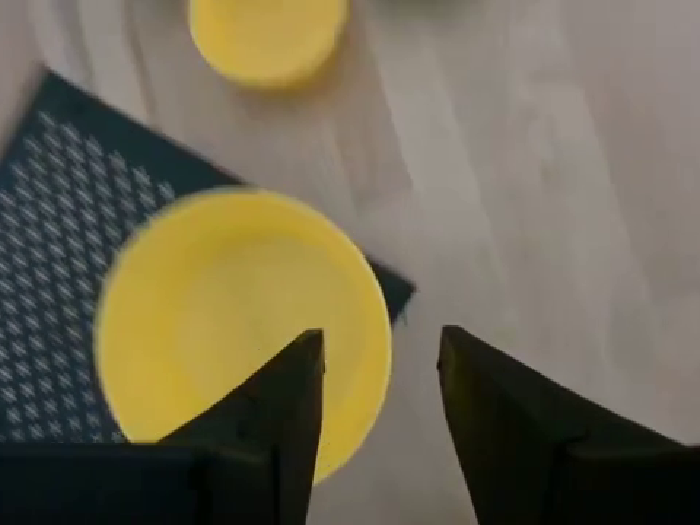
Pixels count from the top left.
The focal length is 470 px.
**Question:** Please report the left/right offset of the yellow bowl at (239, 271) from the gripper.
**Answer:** left 55 millimeters

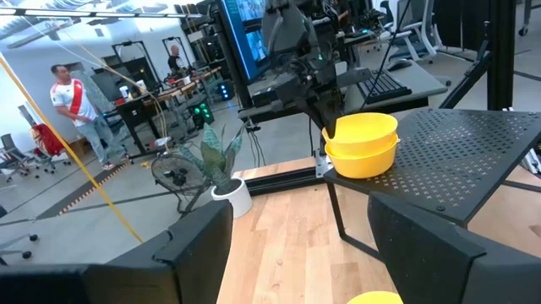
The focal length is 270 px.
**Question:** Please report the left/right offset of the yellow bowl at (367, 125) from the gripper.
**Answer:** right 158 millimeters

